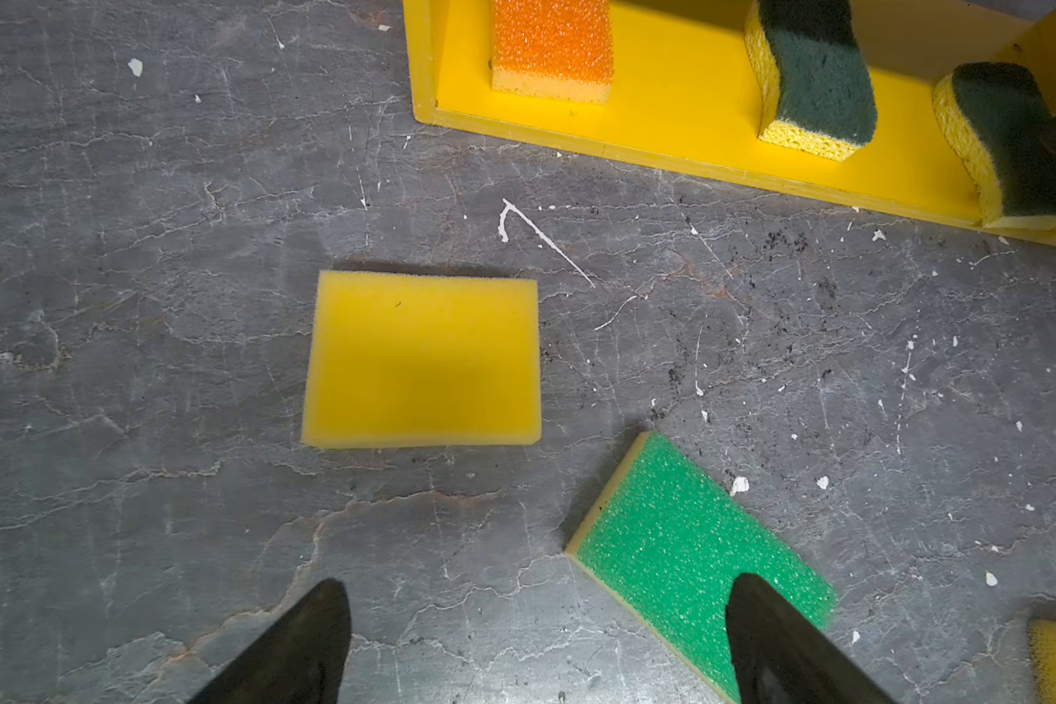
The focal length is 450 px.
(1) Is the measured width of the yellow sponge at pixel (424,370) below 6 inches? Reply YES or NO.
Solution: YES.
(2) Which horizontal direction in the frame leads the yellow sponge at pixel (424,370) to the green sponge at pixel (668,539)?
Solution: right
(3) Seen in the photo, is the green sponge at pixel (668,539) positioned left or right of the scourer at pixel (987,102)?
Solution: left
